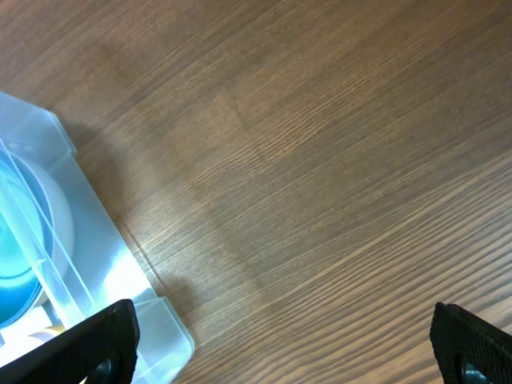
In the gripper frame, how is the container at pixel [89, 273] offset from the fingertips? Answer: left: 0.181 metres, then down: 0.121 metres, then forward: 0.172 metres
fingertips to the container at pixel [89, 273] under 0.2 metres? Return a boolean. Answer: false
